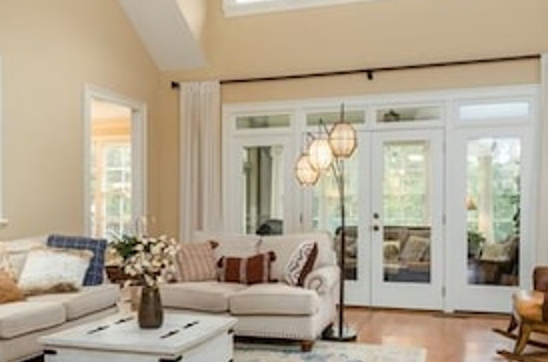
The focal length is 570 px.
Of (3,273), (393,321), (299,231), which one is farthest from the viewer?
(299,231)

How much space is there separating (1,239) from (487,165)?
4738 mm

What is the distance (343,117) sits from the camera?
621cm

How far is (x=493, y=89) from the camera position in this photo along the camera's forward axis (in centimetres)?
597

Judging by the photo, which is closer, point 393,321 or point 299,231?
point 393,321

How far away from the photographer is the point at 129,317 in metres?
3.86

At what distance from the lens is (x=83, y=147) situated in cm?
591

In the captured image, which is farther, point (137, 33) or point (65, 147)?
point (137, 33)

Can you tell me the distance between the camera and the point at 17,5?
17.0 feet

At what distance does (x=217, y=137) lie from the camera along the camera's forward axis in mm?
7019

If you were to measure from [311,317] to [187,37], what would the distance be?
3891mm

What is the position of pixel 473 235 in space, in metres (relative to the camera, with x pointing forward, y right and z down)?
(6.02, 2.12, 0.59)

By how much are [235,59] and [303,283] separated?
3.44 m

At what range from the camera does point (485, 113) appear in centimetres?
603

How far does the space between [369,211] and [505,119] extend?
1712 mm

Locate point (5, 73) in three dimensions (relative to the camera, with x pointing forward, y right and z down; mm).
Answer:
(5032, -2296, -907)

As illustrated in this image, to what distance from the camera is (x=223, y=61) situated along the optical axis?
709cm

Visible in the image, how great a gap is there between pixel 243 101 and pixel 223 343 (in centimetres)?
396

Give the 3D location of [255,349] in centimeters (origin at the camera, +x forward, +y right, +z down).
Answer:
(438, -14, 131)

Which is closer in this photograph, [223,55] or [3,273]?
[3,273]

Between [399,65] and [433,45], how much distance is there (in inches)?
15.9

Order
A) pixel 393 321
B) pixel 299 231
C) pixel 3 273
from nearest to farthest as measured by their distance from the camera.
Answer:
1. pixel 3 273
2. pixel 393 321
3. pixel 299 231

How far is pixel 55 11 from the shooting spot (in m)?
5.60
